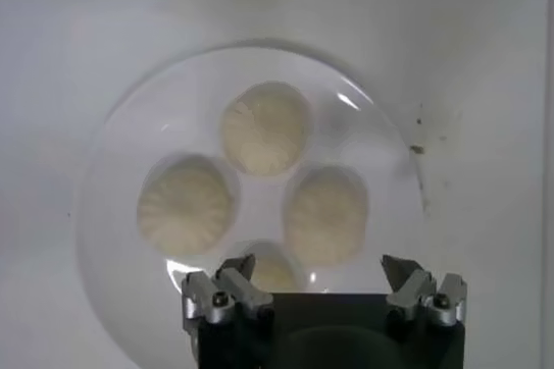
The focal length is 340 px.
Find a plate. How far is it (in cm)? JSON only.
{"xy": [162, 125], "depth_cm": 29.4}
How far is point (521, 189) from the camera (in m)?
0.334
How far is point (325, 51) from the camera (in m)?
0.316
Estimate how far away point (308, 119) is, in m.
0.307
